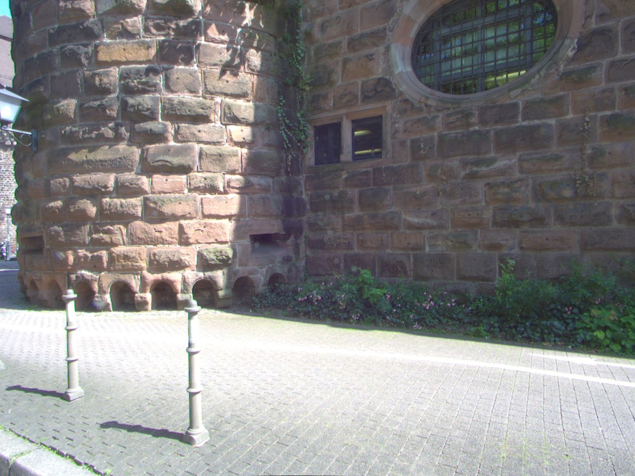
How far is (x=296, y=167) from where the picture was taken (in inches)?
309

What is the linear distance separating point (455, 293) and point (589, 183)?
2445 millimetres

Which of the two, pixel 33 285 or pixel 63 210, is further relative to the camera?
pixel 33 285

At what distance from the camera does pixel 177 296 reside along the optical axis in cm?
675

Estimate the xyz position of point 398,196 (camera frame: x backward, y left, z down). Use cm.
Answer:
(-722, -147, -73)

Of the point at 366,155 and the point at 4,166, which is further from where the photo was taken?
the point at 4,166

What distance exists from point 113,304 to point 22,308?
6.48 ft

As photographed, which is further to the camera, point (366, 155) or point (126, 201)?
point (366, 155)

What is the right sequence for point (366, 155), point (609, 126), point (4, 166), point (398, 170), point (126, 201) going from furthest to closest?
point (4, 166) → point (366, 155) → point (398, 170) → point (126, 201) → point (609, 126)

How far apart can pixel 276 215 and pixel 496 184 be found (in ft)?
12.7

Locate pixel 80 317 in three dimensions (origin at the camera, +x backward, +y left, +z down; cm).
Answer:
(-617, 390, 126)

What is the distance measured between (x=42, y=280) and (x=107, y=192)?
2221mm

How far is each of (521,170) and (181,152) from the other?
5.58 meters

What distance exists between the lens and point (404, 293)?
255 inches

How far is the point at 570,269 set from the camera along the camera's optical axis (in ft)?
19.3

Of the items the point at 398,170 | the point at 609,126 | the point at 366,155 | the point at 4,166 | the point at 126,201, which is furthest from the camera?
the point at 4,166

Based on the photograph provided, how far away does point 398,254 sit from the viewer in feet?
23.8

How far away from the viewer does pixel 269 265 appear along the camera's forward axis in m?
7.47

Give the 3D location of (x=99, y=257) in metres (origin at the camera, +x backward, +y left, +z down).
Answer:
(-6.61, 3.82, 0.33)

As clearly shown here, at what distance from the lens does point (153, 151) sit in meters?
6.57

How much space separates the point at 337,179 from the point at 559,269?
3992mm

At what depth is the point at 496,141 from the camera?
6.50 m

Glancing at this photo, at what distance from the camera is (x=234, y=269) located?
707cm
